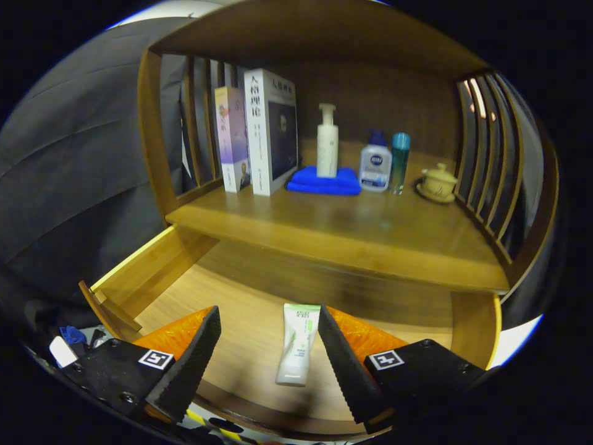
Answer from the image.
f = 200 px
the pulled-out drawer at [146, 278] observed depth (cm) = 24.6
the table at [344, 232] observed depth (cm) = 24.6
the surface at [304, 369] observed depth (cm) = 17.5
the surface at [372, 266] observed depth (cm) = 18.7
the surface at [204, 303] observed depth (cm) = 27.1
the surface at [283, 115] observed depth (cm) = 33.8
